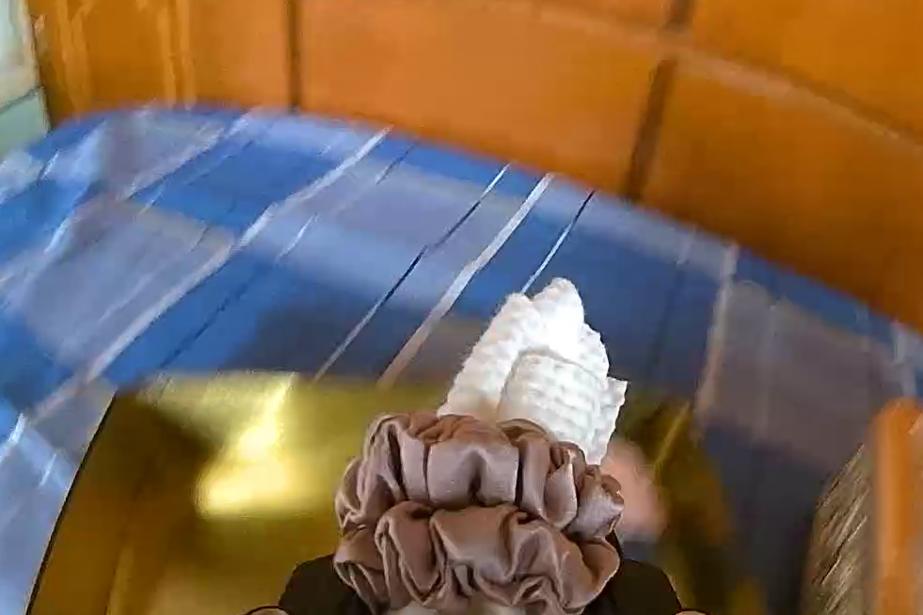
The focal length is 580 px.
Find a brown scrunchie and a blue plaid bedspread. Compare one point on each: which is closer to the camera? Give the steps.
Brown scrunchie: pixel (452, 512), depth ≈ 9.2 cm
Blue plaid bedspread: pixel (128, 249), depth ≈ 39.6 cm
Compare the depths: 9.2 < 39.6
Closer to the camera: brown scrunchie
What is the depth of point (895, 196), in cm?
39.1
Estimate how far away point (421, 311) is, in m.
0.366
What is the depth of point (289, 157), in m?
0.511
